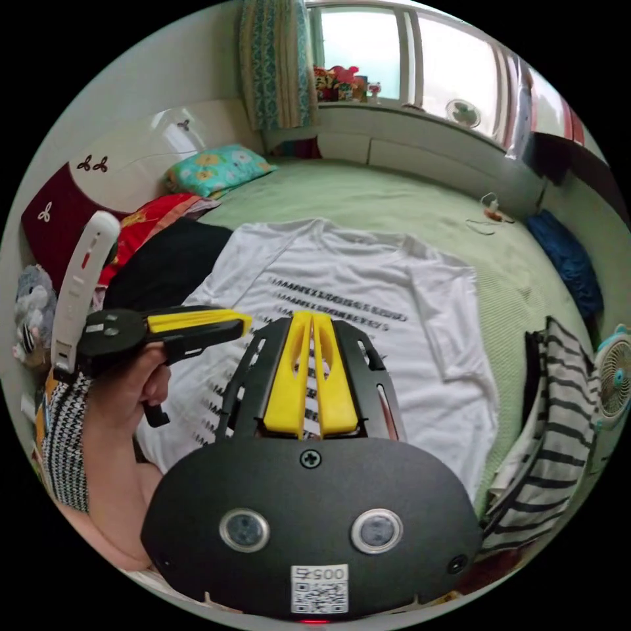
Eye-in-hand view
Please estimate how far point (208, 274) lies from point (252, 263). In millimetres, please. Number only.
103
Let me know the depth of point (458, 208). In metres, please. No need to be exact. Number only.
0.66
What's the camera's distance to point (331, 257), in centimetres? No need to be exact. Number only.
39
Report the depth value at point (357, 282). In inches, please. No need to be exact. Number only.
14
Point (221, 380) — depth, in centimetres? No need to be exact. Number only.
27
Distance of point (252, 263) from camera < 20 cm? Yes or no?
no
